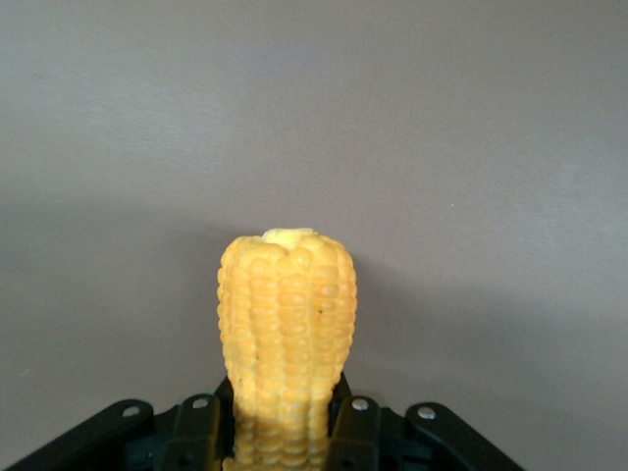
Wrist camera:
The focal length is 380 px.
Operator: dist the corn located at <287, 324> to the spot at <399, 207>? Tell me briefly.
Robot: They're about 8.0 centimeters apart.
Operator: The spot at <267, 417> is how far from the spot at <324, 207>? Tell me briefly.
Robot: That's roughly 8.8 centimeters.
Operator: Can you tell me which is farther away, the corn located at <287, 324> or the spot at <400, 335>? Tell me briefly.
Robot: The spot at <400, 335>, it's more distant.
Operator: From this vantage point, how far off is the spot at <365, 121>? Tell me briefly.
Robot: The spot at <365, 121> sits about 16.7 centimeters away.
